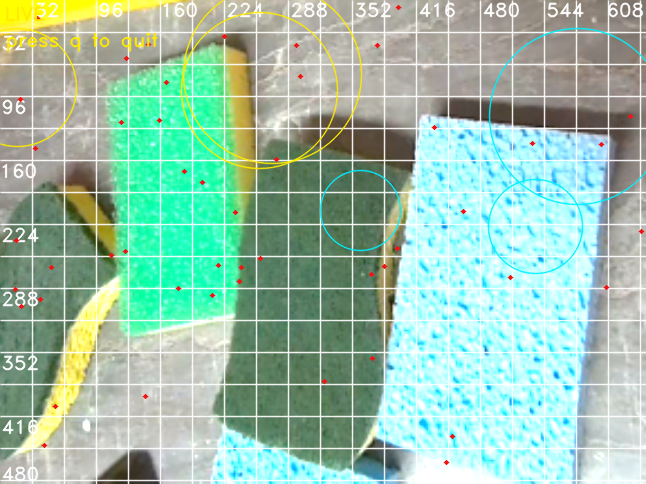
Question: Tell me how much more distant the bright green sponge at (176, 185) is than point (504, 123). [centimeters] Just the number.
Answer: 6.3

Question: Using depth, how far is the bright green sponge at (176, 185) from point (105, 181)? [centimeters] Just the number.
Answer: 7.1

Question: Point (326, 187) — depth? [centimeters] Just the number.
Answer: 25.3

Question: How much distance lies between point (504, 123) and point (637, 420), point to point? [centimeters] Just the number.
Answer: 11.3

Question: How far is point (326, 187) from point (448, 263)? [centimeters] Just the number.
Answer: 5.6

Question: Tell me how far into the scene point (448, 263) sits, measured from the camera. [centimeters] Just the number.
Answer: 23.6

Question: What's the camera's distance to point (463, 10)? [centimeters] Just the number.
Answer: 24.6

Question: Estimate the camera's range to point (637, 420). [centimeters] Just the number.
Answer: 21.3

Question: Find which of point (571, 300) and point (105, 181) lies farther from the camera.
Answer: point (105, 181)

